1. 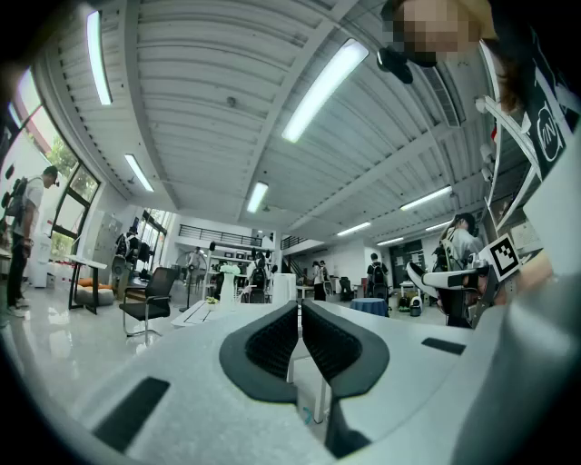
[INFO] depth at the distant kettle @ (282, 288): 0.72 m
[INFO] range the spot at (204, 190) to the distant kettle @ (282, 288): 3.29 m
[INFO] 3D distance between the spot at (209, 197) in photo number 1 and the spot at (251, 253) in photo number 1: 1.91 m
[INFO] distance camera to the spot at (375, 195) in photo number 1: 2.94 m
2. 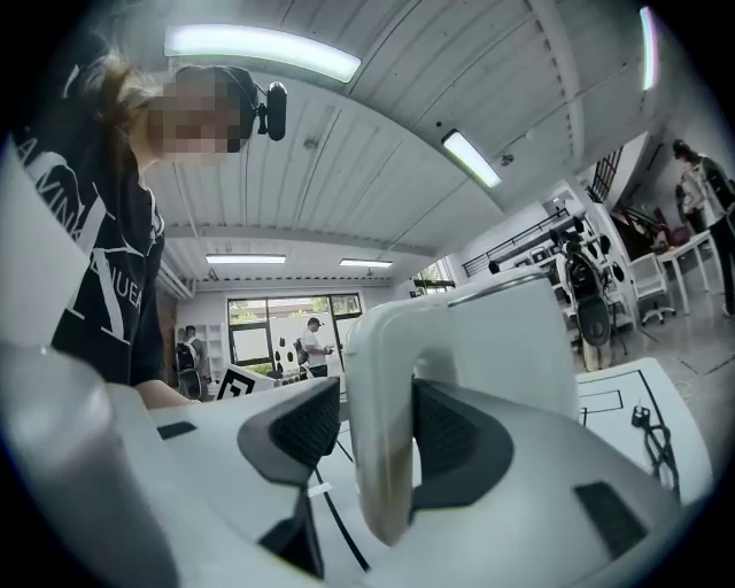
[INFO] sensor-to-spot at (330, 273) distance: 4.39 m
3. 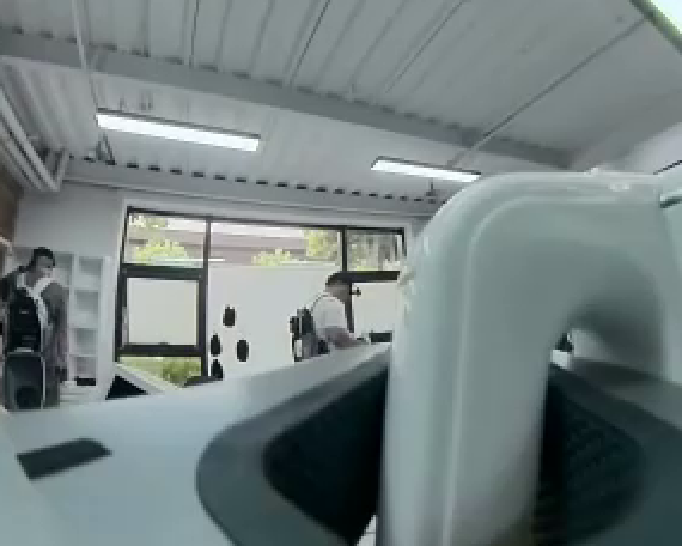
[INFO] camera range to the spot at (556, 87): 2.34 m
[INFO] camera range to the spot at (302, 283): 4.80 m
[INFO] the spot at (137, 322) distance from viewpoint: 4.12 m
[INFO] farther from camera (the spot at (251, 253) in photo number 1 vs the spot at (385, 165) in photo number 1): The spot at (251, 253) in photo number 1
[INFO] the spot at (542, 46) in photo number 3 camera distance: 1.91 m
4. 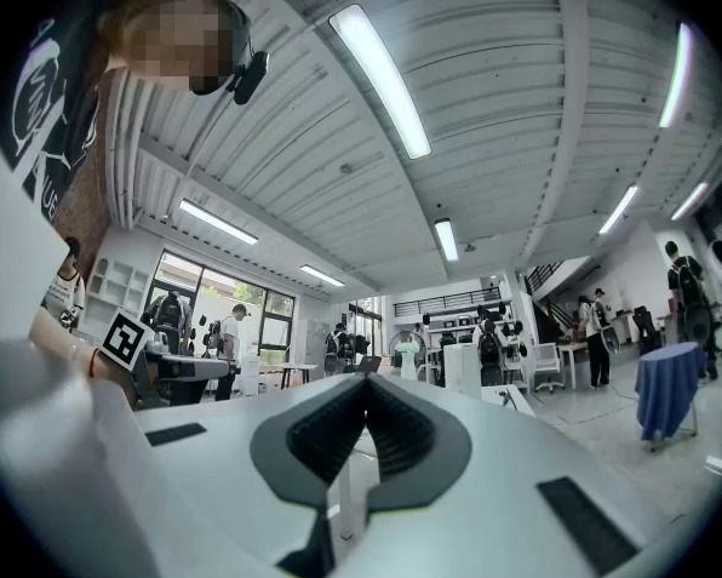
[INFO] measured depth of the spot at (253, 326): 4.18 m
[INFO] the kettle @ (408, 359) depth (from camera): 1.02 m
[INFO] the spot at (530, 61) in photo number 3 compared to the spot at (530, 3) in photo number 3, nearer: The spot at (530, 3) in photo number 3
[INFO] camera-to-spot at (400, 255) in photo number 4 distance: 3.55 m
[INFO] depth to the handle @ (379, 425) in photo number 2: 0.07 m
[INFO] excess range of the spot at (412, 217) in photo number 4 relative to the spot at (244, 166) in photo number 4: 0.88 m
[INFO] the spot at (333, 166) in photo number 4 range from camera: 1.76 m
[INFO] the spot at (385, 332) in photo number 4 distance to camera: 5.51 m
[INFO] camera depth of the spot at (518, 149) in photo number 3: 3.32 m
